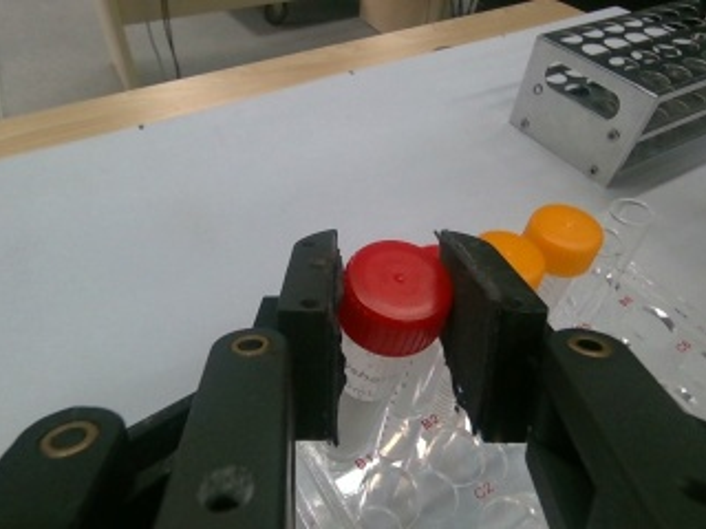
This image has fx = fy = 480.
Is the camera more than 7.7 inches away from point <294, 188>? Yes
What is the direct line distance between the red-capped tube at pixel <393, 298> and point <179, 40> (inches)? 92.9 inches
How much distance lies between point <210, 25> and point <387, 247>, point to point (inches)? 97.6 inches
